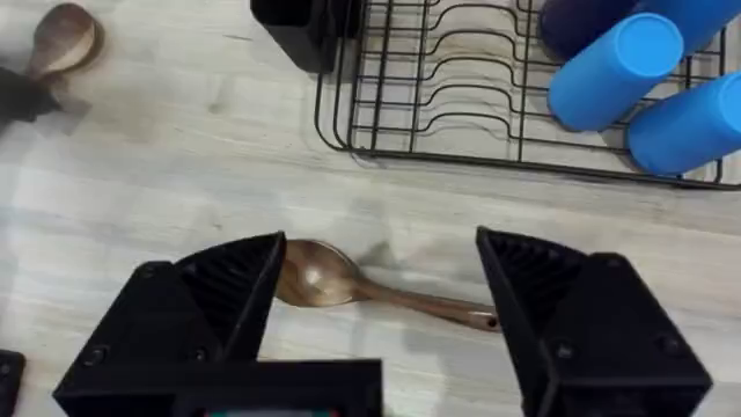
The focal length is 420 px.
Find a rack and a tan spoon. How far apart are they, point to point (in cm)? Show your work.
Rack: pixel (433, 92), depth ≈ 45.0 cm
Tan spoon: pixel (71, 35), depth ≈ 48.0 cm
Offset in the image plane ≈ 41.3 cm
Depth offset = 48.0 − 45.0 = 3.0 cm
Straight-line distance = √(offset in the image plane² + depth offset²) = √(41.3² + 3.0²) = 41.4 cm
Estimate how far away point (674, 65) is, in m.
0.32
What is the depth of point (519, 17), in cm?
45.4
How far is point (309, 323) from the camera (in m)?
0.43
